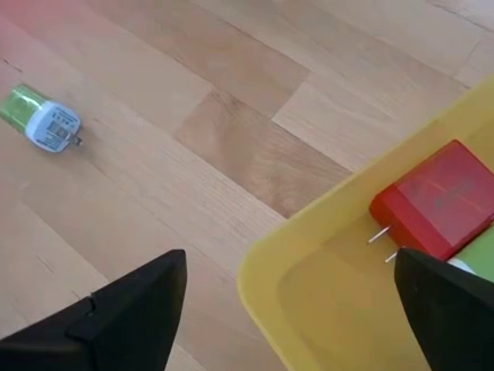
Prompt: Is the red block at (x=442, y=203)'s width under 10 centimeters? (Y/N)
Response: Y

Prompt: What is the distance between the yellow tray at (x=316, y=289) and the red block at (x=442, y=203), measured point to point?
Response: A string stretched from the yellow tray at (x=316, y=289) to the red block at (x=442, y=203) would measure 7.9 centimeters.

